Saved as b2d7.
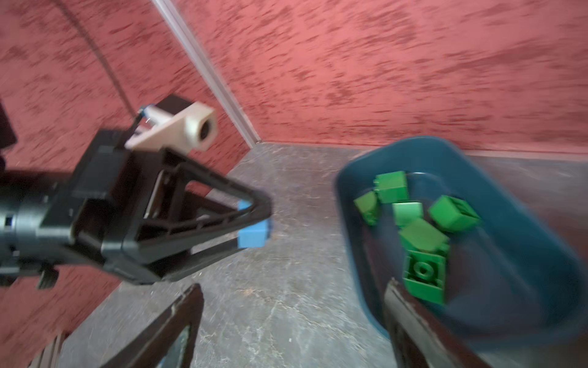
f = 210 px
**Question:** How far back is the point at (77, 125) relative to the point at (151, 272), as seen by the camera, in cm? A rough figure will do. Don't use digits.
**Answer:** thirty-seven centimetres

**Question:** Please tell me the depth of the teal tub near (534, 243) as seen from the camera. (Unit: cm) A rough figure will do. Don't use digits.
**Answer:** eighteen centimetres

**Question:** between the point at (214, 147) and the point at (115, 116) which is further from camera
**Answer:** the point at (214, 147)

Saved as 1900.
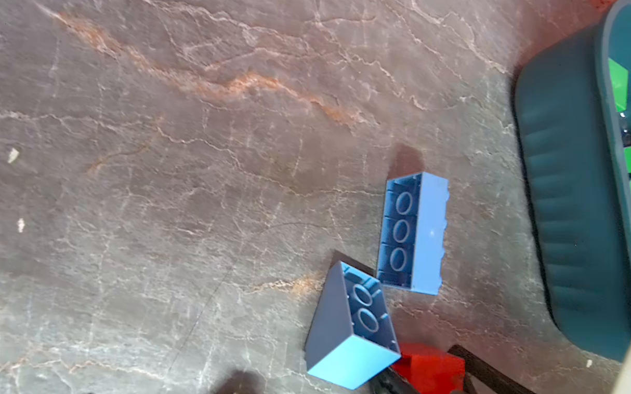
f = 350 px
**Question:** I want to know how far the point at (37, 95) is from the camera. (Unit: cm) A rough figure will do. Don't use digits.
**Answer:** fifteen centimetres

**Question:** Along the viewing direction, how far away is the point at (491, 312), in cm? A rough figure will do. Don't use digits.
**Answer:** twenty-seven centimetres

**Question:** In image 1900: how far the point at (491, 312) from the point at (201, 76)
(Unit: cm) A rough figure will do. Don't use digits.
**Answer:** twenty-five centimetres

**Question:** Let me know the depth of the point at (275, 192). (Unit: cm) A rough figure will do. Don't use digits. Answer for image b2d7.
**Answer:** fifty centimetres

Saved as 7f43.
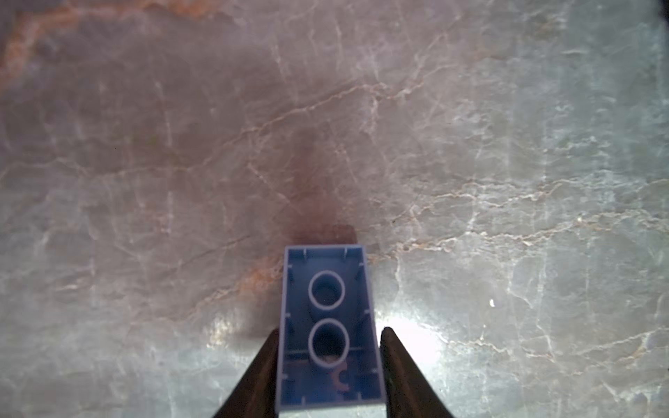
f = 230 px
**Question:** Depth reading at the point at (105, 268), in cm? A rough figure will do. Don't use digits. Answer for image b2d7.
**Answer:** eleven centimetres

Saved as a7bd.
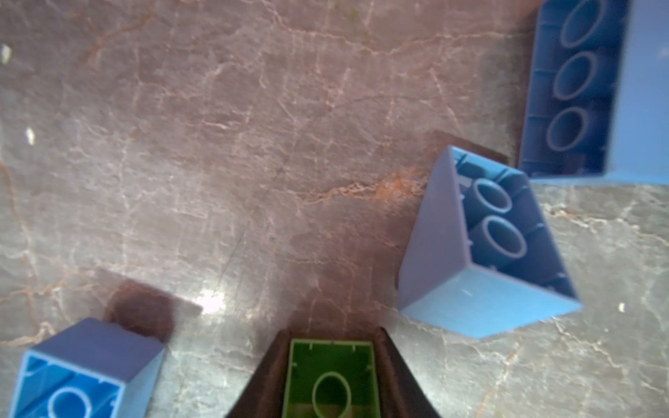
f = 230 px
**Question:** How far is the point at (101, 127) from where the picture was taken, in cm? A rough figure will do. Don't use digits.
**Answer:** nine centimetres

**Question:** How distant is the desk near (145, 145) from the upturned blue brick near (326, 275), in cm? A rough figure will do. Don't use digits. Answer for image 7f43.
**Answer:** eight centimetres

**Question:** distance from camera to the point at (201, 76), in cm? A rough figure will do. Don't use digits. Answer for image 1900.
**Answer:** nineteen centimetres

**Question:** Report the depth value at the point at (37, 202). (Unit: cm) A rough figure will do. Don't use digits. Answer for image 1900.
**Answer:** fourteen centimetres

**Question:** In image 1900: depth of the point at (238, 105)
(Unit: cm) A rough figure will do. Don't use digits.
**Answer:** nineteen centimetres

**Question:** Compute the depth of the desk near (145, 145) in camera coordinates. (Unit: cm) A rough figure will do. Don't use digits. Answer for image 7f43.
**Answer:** nine centimetres

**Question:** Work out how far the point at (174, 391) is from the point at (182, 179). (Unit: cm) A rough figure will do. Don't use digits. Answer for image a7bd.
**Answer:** eight centimetres

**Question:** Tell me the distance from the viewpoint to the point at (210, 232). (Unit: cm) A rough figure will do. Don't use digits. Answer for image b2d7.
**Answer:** twelve centimetres

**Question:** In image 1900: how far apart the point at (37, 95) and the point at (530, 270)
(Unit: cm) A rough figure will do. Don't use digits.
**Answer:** thirty-four centimetres

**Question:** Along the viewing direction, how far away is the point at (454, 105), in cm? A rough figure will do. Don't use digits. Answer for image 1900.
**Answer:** twenty-seven centimetres

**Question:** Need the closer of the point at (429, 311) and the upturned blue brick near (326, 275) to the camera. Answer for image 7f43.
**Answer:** the upturned blue brick near (326, 275)

